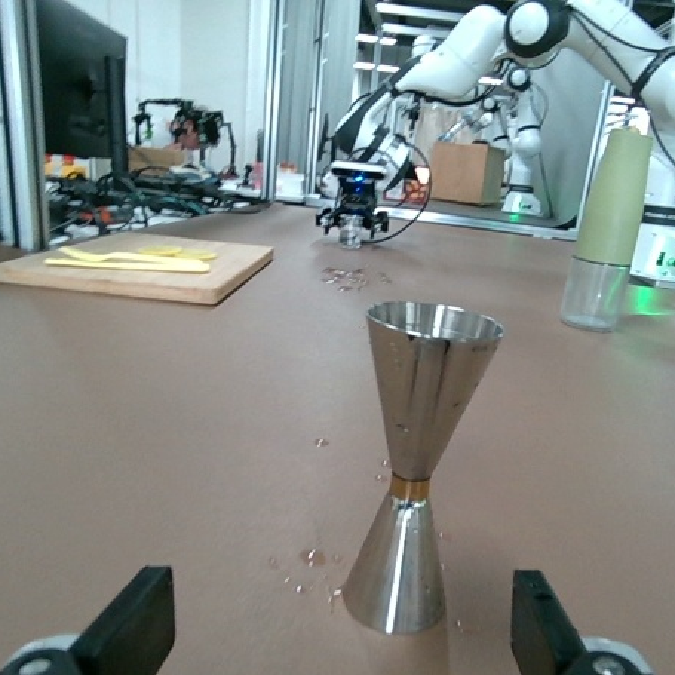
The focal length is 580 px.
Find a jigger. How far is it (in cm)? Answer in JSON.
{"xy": [433, 349], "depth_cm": 17.4}
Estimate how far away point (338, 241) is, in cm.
120.8
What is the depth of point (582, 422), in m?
0.428
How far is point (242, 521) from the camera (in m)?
0.266
